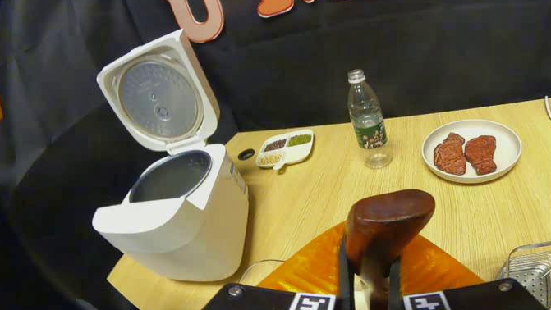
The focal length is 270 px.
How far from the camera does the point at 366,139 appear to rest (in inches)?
18.74

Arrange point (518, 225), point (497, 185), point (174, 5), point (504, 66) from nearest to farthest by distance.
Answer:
1. point (518, 225)
2. point (497, 185)
3. point (504, 66)
4. point (174, 5)

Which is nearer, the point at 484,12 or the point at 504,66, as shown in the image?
the point at 484,12

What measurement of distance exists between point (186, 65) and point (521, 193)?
609mm

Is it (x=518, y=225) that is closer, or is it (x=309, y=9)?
(x=518, y=225)

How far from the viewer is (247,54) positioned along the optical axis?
0.762m

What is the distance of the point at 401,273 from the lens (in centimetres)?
9.0

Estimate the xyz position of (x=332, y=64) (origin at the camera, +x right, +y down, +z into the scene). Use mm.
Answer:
(146, -277, 657)

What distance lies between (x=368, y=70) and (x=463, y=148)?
342mm

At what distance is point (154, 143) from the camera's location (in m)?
0.560

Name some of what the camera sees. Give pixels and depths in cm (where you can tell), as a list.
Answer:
- water bottle (366, 122)
- small divided dish (284, 147): 72.8 cm
- wire chopstick holder (544, 275)
- wooden spoon (389, 221): 7.8 cm
- cooker (178, 216): 30.8 cm

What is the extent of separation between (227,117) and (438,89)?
74.6 centimetres

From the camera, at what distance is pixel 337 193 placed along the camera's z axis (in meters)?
0.504

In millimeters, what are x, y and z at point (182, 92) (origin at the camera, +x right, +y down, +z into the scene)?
(-183, -121, 469)

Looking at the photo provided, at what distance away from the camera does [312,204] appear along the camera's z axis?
1.662 feet

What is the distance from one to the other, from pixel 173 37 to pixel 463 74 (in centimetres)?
66.2

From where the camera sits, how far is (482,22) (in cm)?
38.8

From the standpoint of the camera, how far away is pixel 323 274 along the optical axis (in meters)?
0.099
